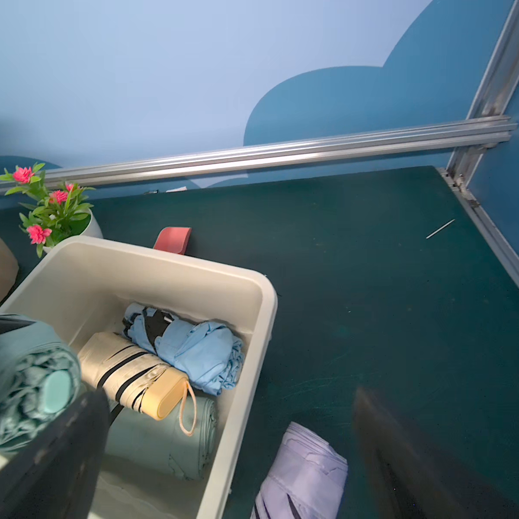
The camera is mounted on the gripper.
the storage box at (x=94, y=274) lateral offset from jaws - 189 mm to the left
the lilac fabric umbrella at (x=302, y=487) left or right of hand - Right
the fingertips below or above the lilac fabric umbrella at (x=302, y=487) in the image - Above
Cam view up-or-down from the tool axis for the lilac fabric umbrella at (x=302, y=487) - Down
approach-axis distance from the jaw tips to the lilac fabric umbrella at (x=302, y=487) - 87 mm
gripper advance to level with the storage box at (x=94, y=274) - 283 mm
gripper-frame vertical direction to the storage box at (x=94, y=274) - Down
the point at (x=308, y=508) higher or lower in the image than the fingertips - Lower
